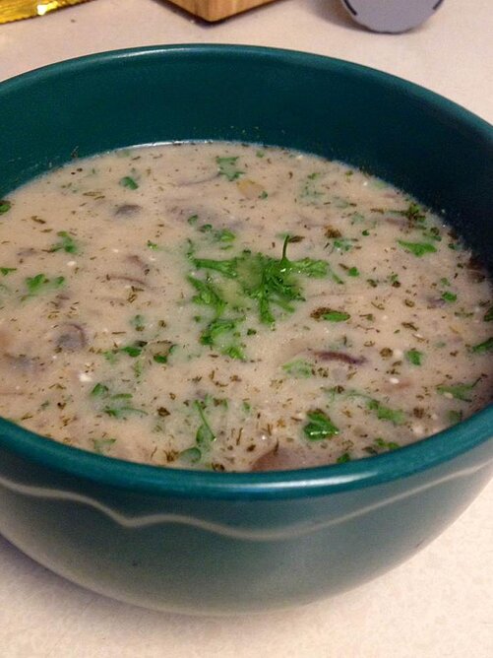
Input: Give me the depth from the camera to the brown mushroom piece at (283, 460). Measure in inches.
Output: It's 14 in away.
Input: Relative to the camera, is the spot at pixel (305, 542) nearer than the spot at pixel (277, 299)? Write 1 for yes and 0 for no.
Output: 1
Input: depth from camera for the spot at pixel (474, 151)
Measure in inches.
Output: Approximately 17 in.
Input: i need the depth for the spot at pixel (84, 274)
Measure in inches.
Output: Estimated at 17 in.
